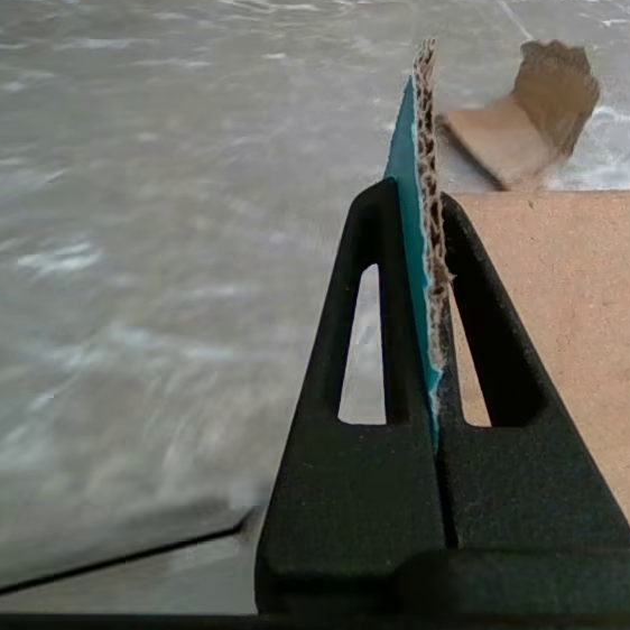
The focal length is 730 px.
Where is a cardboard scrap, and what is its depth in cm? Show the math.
Location: (517, 133)
Edge pixels: (479, 162), (588, 66)
Span in pixels = √((588 - 479)² + (162 - 66)²) = 145 px
True span ≈ 10.3 cm
Depth = focal length · true span / span in pixels = 730 · 10.3 / 145 = 51.9 cm
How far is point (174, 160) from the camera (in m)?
0.451
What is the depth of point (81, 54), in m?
0.490
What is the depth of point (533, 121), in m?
0.539
